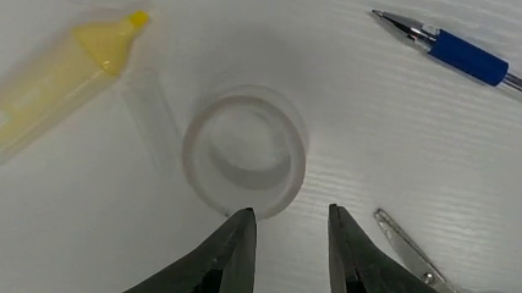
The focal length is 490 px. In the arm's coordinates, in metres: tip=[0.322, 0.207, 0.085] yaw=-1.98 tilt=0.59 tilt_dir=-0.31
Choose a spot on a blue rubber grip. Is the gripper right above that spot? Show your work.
Blue rubber grip: at (450, 50)
Spot straight below the gripper: (304, 161)
Gap right in the image ≈ 0.056 m
Gap up in the image ≈ 0.047 m
Image right, in the arm's axes = (cos(yaw), sin(yaw)) = (cos(-1.98), sin(-1.98)) = (-0.398, -0.917)
Image up, in the arm's axes = (-sin(yaw), cos(yaw)) = (0.917, -0.398)
Move = gap right · image right + gap up · image up = 0.056 · (-0.398, -0.917) + 0.047 · (0.917, -0.398) = (0.021, -0.070) m
New position = tip + move = (0.322, 0.207) + (0.021, -0.070) = (0.343, 0.137) m
Distance to move = √(0.021² + (-0.070)²) = 0.073 m
Lined up (within 0.02 m)? 0.073 ≥ 0.02, so no
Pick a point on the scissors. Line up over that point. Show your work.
Scissors: at (416, 258)
Spot straight below the gripper: (304, 161)
Gap right in the image ≈ 0.049 m
Gap up in the image ≈ -0.046 m
Image right, in the arm's axes = (cos(yaw), sin(yaw)) = (cos(-1.98), sin(-1.98)) = (-0.398, -0.917)
Image up, in the arm's axes = (-sin(yaw), cos(yaw)) = (0.917, -0.398)
Move = gap right · image right + gap up · image up = 0.049 · (-0.398, -0.917) + (-0.046) · (0.917, -0.398) = (-0.062, -0.027) m
New position = tip + move = (0.322, 0.207) + (-0.062, -0.027) = (0.260, 0.180) m
Distance to move = √((-0.062)² + (-0.027)²) = 0.068 m
Lined up before moving (within 0.02 m)? 0.068 ≥ 0.02, so no
